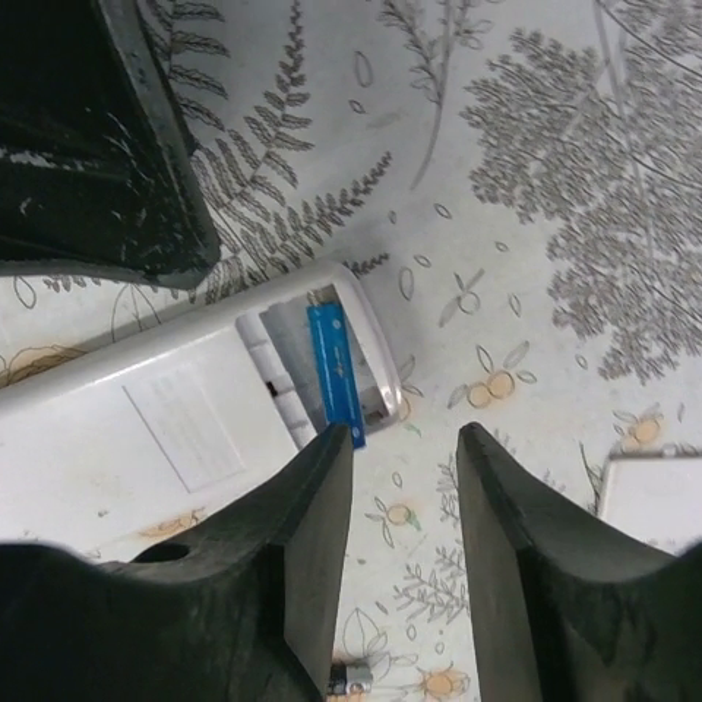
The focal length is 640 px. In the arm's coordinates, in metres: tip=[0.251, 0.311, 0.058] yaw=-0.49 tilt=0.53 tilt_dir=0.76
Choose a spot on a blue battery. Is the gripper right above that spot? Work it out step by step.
Blue battery: pixel (329, 329)
Going straight down, the gripper lands at: (380, 371)
Gap right in the picture ~ -0.014 m
Gap up in the picture ~ 0.015 m
Picture right, in the arm's axes = (cos(yaw), sin(yaw)) = (cos(-0.49), sin(-0.49)) = (0.882, -0.471)
Picture up, in the arm's axes = (-sin(yaw), cos(yaw)) = (0.471, 0.882)
Move = gap right * picture right + gap up * picture up = -0.014 * (0.882, -0.471) + 0.015 * (0.471, 0.882) = (-0.005, 0.020) m
Goal = tip + move = (0.251, 0.311) + (-0.005, 0.020) = (0.246, 0.331) m
Length of the move = sqrt((-0.005)**2 + 0.020**2) = 0.021 m
Lined up (within 0.02 m)? 0.021 >= 0.02, so no
